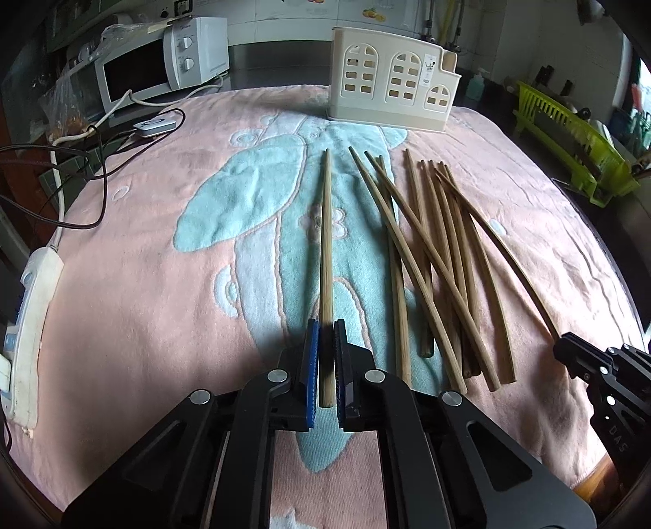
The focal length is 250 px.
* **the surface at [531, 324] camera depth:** 0.14 m
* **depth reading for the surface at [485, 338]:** 0.14 m
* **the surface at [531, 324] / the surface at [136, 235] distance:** 0.33 m
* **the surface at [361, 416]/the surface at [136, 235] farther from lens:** the surface at [136, 235]
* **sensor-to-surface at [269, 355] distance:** 0.13 m
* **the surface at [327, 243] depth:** 0.17 m
